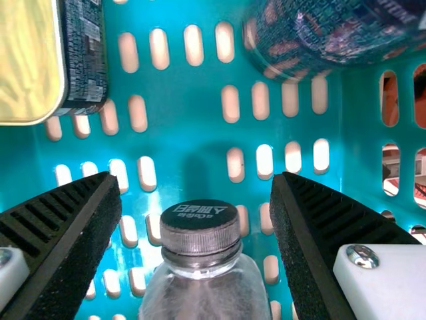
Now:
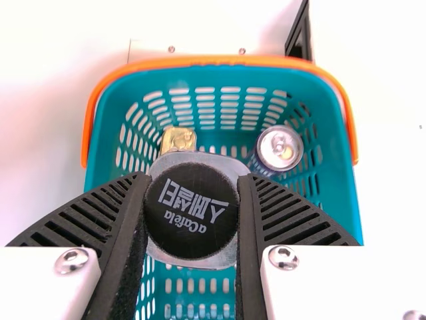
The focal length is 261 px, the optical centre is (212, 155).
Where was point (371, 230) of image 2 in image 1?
out of view
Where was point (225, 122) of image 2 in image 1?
out of view
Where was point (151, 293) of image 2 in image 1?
out of view
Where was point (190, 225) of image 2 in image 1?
moved
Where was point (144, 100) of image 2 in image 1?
out of view
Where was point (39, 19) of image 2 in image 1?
out of view
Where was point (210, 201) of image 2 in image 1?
moved
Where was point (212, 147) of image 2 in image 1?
out of view
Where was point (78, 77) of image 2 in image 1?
out of view
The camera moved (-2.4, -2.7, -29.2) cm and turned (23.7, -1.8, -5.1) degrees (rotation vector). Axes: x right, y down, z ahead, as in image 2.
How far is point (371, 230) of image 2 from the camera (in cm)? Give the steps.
Same point in image 1: out of view, so can't triangulate
Estimated depth ≈ 29.9 cm
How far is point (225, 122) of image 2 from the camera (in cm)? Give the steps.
Same point in image 1: out of view, so can't triangulate
Estimated depth ≈ 43.0 cm
